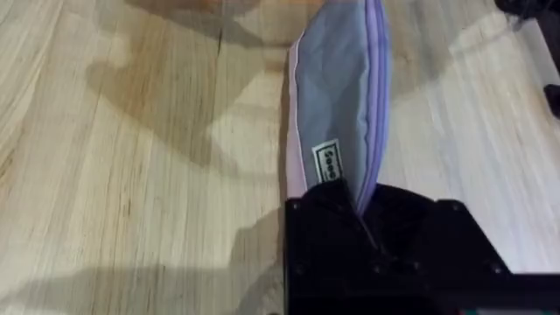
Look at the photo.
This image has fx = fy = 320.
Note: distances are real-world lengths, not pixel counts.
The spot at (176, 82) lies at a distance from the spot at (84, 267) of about 16 cm.
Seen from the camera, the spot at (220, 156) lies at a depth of 26 cm.
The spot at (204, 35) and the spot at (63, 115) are 14 cm apart.
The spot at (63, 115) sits 25 cm from the camera.
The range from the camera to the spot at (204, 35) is 31 cm.
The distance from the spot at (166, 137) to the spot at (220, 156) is 5 cm.
